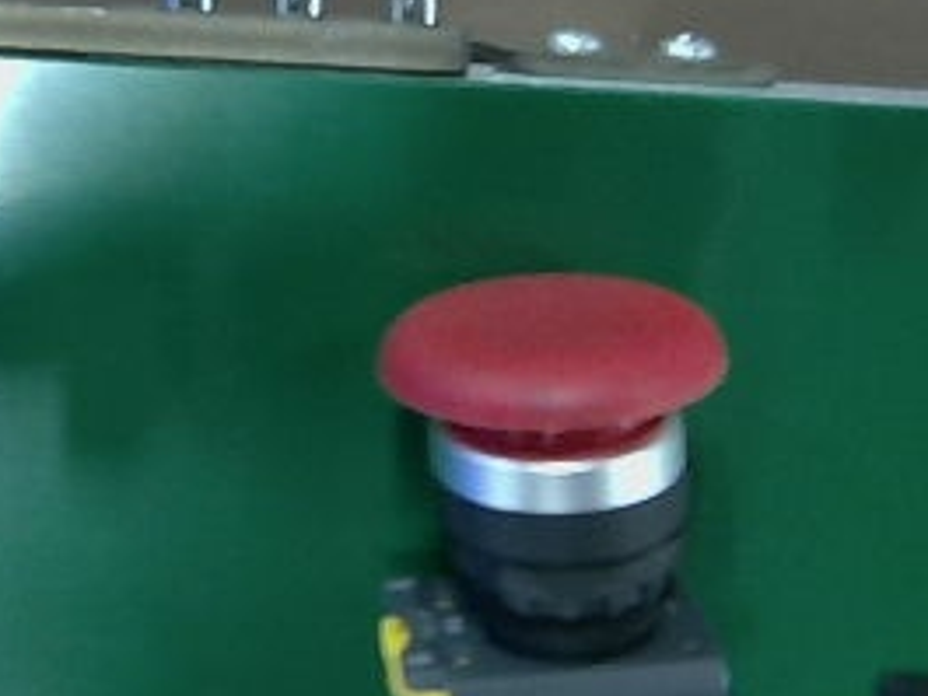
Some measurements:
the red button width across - 2.2 cm
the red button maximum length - 4.4 cm
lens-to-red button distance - 20.1 cm
